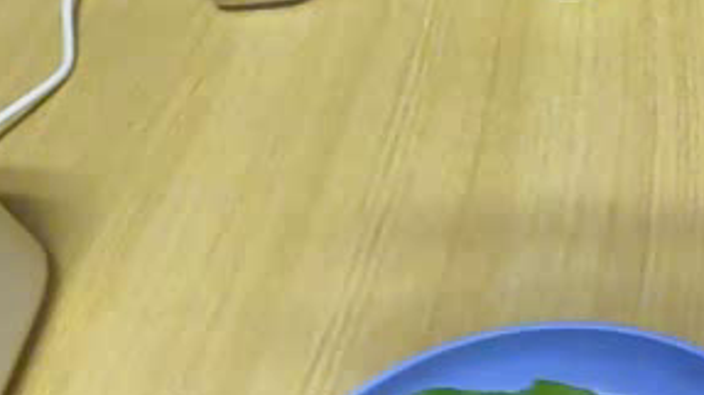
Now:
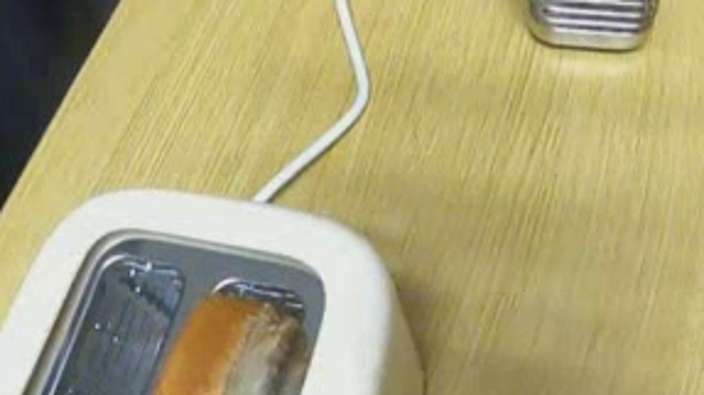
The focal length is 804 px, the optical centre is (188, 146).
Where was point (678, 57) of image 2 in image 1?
[348, 2]
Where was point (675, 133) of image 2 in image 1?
[327, 64]
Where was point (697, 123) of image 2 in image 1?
[352, 54]
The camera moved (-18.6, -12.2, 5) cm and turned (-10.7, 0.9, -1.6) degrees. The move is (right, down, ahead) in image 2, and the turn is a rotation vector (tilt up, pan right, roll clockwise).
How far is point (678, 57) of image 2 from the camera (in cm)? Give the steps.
Match in image 1: (348, 2)
Lens distortion: too large to triangulate
Depth ≈ 39.4 cm
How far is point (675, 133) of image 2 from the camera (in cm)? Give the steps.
Match in image 1: (327, 64)
Lens distortion: too large to triangulate
Depth ≈ 37.2 cm
